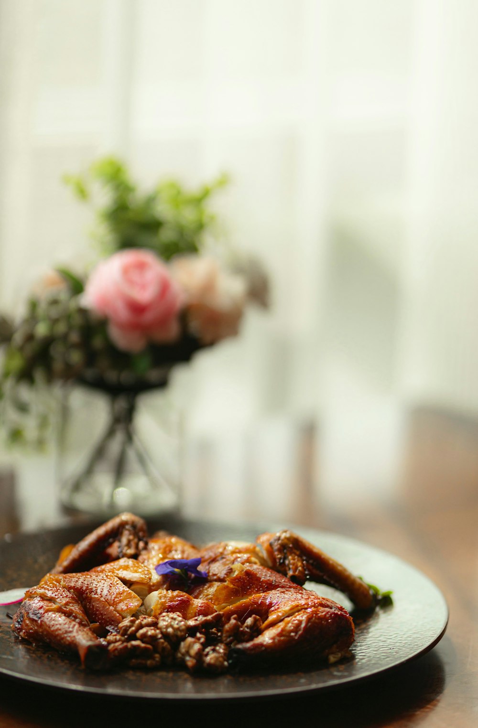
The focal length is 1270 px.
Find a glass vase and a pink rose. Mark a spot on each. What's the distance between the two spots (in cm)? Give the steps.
Glass vase: pixel (119, 452), depth ~ 104.6 cm
Pink rose: pixel (135, 299), depth ~ 96.8 cm
Offset in the image plane ~ 12.4 cm
Depth offset = 104.6 - 96.8 = 7.8 cm
Total distance = sqrt(offset in the image plane**2 + depth offset**2) = sqrt(12.4**2 + 7.8**2) = 14.6 cm
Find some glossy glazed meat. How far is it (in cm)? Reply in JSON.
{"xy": [193, 606], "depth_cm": 69.9}
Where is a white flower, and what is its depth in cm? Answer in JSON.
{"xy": [210, 297], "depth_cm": 100.7}
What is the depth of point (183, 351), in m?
1.02
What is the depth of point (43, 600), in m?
0.70
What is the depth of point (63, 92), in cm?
134.7
